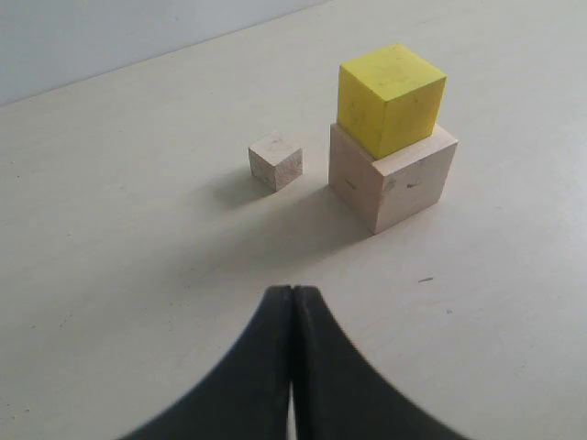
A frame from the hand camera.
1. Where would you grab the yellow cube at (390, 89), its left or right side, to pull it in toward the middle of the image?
left
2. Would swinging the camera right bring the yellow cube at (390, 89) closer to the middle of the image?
yes
